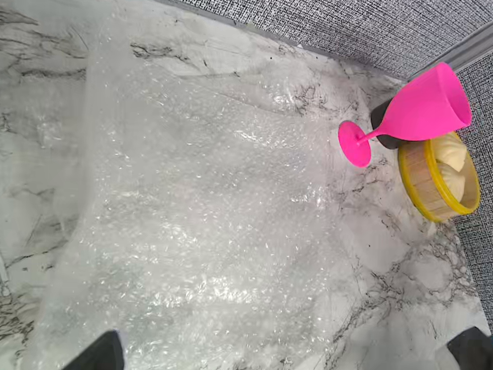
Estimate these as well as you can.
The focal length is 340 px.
Determine if the end effector, advanced 3 inches along its pointing direction, would still be short of the bubble wrap sheet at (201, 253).
Answer:
yes
Is the bubble wrap sheet rightward of where the gripper currently is?
Answer:
no
